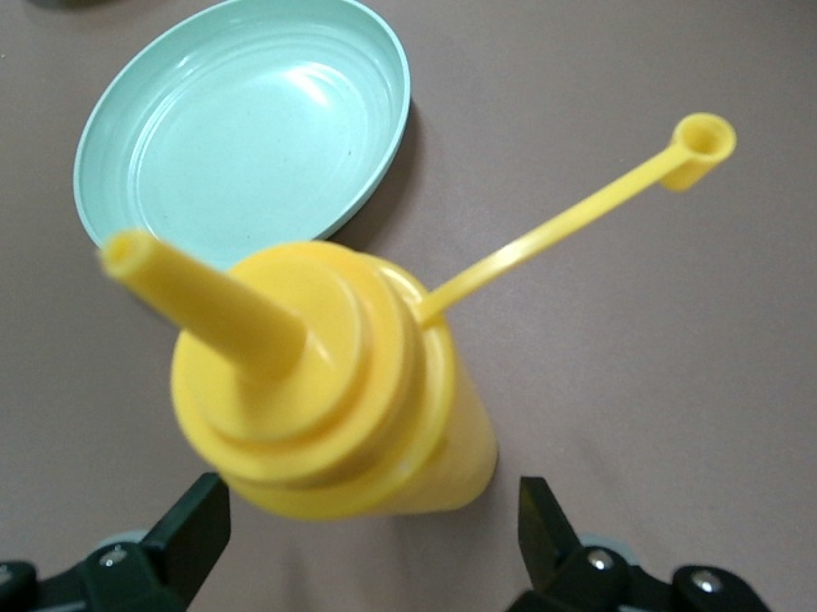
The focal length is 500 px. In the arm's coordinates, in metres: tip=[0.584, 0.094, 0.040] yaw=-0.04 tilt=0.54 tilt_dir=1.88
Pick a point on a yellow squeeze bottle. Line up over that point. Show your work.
Yellow squeeze bottle: at (327, 398)
Where the gripper would land: (379, 487)
Offset right in the picture ≈ 0.022 m (measured parallel to the ground, though from here the point appears left of the landing spot)
Offset up in the picture ≈ 0.006 m
Picture right, in the arm's axes = (cos(yaw), sin(yaw)) = (cos(-0.04), sin(-0.04)) = (0.999, -0.040)
Picture up, in the arm's axes = (-sin(yaw), cos(yaw)) = (0.040, 0.999)
Move = offset right · picture right + offset up · picture up = 0.022 · (0.999, -0.040) + 0.006 · (0.040, 0.999) = (0.022, 0.005) m
Target = tip + move = (0.584, 0.094) + (0.022, 0.005) = (0.606, 0.099) m
Distance to move = √(0.022² + 0.005²) = 0.023 m
Lined up before moving (within 0.02 m)? 0.023 ≥ 0.02, so no
